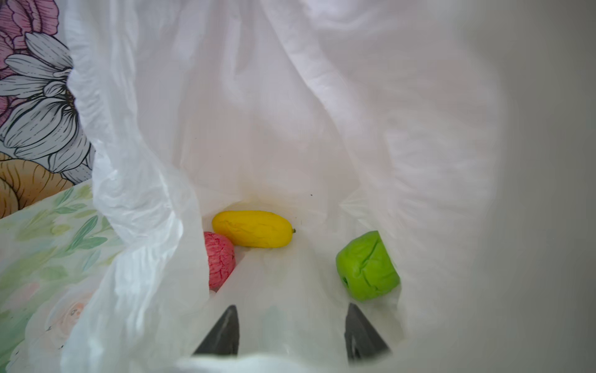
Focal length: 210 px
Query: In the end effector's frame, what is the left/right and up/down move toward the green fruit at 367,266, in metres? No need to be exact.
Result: right 0.08m, down 0.08m
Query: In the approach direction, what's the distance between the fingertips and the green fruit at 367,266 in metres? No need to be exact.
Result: 0.11m
